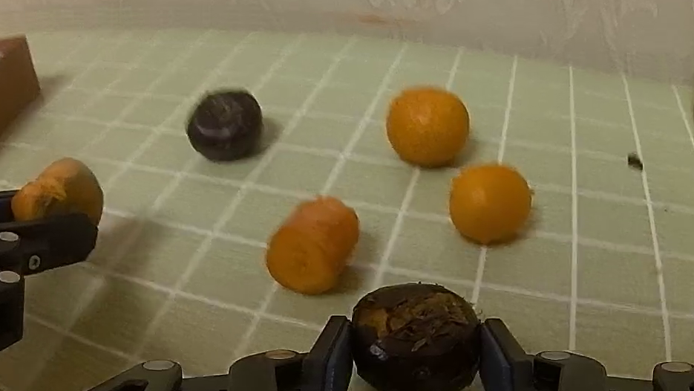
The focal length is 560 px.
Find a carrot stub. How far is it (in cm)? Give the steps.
Pixel: (307, 253)
Edge pixels: (290, 288), (334, 199)
Size in the image = √((334 - 290)² + (288 - 199)²) = 99 px
Actual size ≈ 3.8 cm
Distance = focal length · actual size / size in the image = 560 · 3.8 / 99 = 21.5 cm
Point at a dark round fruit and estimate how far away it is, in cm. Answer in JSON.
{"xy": [415, 336], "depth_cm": 13.6}
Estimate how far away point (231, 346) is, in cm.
18.9
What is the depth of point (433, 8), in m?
0.397
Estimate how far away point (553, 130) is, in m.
0.306
